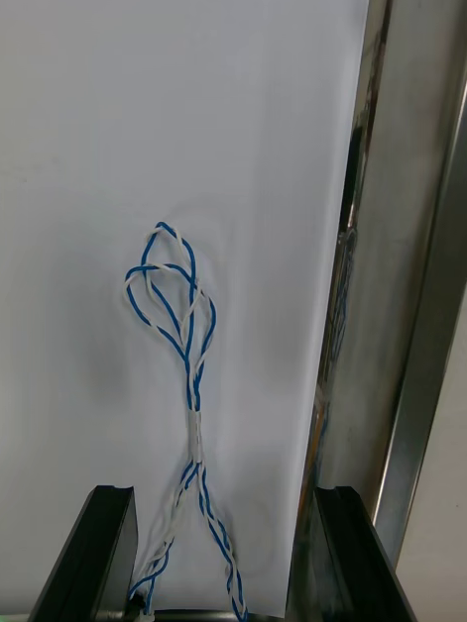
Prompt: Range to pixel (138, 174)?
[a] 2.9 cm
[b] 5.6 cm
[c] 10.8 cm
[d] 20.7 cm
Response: [c] 10.8 cm

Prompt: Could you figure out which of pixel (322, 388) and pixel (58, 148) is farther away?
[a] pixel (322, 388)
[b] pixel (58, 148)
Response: [a] pixel (322, 388)

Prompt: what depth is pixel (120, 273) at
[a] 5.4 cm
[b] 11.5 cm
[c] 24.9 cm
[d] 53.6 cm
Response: [b] 11.5 cm

